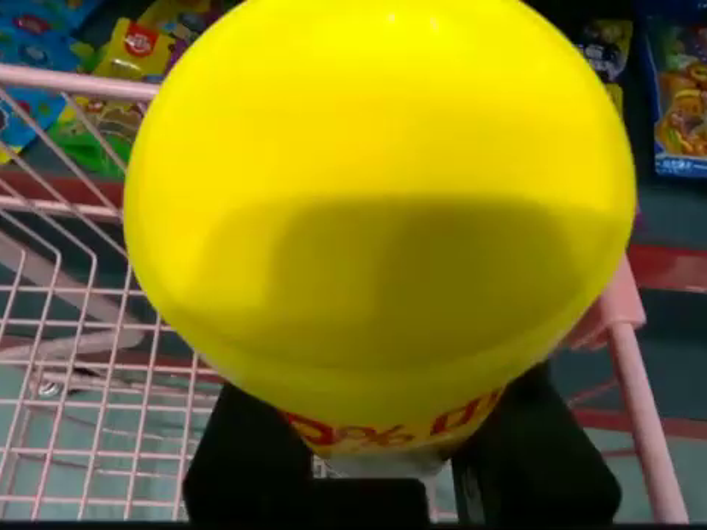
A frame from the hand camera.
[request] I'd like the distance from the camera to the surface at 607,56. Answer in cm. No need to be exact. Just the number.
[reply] 49
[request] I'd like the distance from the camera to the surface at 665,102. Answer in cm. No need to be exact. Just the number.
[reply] 44
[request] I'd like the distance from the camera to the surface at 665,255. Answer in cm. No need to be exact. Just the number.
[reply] 41
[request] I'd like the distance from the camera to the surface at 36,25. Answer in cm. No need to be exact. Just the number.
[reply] 47
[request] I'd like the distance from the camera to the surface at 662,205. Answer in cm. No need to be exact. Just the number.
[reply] 43
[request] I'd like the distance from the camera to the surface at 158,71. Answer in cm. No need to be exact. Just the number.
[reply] 46
